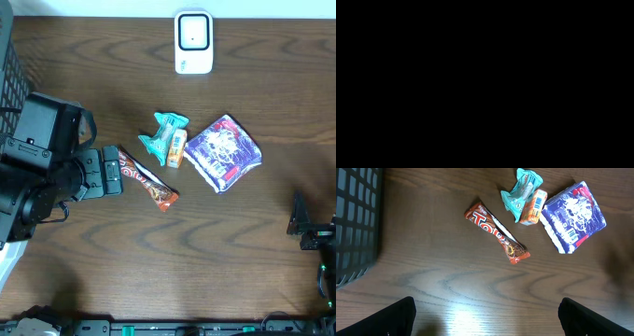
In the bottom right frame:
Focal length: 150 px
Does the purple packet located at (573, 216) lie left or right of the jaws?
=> Right
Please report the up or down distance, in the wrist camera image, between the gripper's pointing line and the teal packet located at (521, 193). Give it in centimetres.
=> Up 4 centimetres
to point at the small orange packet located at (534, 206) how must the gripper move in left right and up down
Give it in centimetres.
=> Right 10 centimetres, up 2 centimetres
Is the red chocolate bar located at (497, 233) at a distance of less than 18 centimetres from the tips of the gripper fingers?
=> No
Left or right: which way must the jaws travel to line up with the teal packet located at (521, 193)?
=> Right
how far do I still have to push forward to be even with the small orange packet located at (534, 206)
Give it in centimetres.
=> 27 centimetres
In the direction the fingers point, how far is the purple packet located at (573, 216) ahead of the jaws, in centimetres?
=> 26 centimetres
